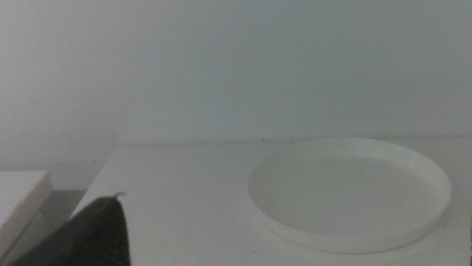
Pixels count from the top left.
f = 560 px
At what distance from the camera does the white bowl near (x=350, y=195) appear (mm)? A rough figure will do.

I'd estimate 534 mm.

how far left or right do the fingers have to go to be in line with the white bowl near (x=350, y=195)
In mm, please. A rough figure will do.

Roughly 61 mm to the right for the white bowl near (x=350, y=195).

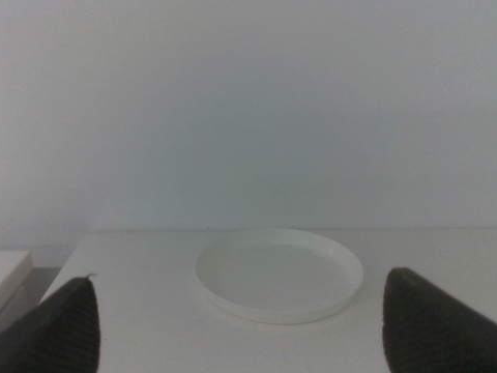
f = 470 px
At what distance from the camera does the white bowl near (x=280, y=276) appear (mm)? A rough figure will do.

I'd estimate 535 mm.

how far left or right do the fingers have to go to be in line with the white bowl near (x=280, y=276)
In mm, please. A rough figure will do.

Roughly 59 mm to the right for the white bowl near (x=280, y=276).

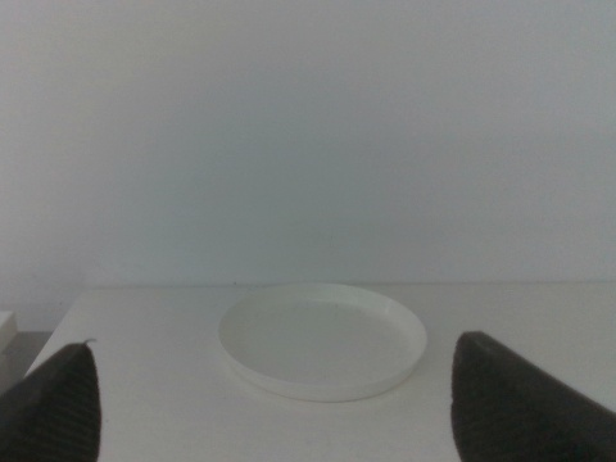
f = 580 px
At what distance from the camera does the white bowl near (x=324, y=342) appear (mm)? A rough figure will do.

I'd estimate 535 mm.

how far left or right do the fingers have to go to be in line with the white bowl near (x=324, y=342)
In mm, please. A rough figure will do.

Roughly 59 mm to the right for the white bowl near (x=324, y=342).

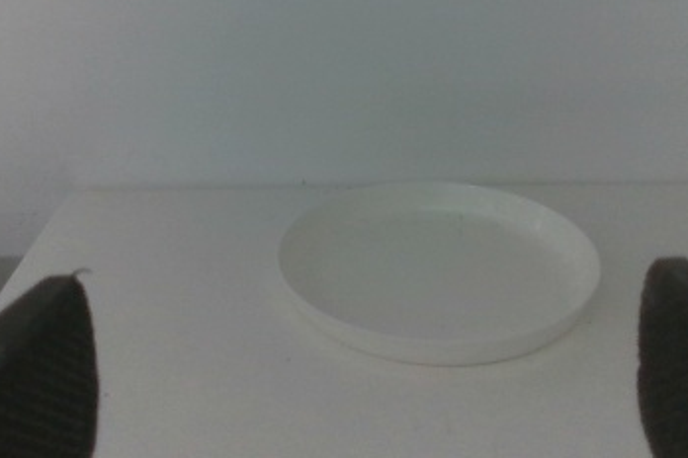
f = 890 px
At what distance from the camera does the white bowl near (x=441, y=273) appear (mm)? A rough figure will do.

I'd estimate 534 mm.

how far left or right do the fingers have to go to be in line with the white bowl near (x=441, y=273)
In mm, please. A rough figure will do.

Roughly 59 mm to the right for the white bowl near (x=441, y=273).

